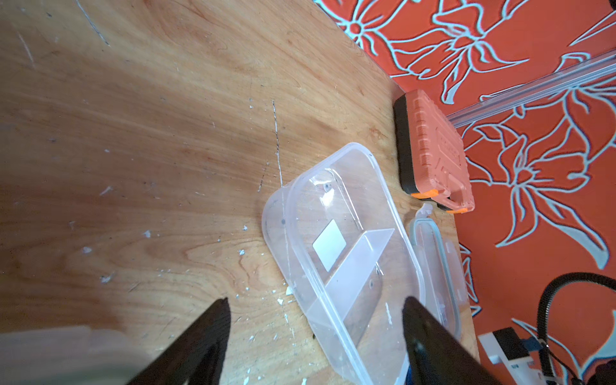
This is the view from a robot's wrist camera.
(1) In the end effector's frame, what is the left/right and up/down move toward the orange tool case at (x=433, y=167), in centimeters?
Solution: right by 20.8 and down by 5.2
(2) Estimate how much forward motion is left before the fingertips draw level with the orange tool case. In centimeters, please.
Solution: 28.1
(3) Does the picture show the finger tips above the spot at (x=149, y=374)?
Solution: yes
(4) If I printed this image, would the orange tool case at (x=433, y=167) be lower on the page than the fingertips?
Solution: no
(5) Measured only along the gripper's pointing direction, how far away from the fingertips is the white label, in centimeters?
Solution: 12.8
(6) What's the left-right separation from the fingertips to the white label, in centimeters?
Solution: right by 2.2
